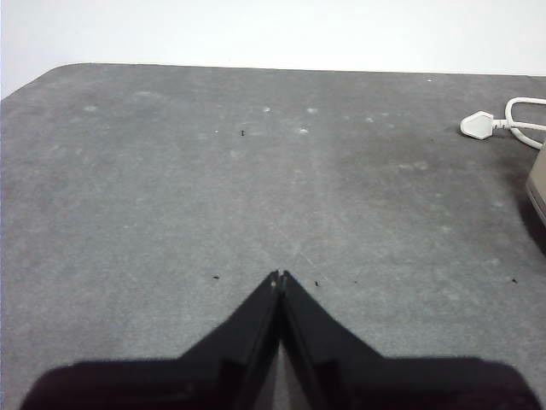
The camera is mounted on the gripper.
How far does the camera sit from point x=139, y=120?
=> about 47.7 cm
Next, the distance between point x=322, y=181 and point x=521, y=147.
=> about 26.2 cm
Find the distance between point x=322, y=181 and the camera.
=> about 38.0 cm
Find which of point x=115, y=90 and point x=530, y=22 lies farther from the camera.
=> point x=530, y=22
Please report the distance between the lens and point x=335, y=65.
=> about 69.2 cm
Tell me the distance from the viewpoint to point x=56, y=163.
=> about 38.6 cm
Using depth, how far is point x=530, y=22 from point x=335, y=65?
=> about 34.1 cm
